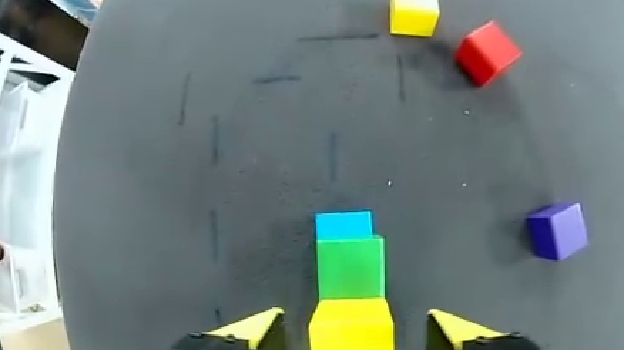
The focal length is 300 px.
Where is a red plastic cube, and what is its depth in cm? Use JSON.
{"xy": [487, 51], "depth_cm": 16.1}
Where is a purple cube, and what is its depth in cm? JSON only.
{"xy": [557, 229], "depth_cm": 15.6}
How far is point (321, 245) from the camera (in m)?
0.13
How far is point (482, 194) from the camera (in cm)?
18.8
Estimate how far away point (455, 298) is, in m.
0.18
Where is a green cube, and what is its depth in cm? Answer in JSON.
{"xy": [351, 265], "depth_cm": 12.9}
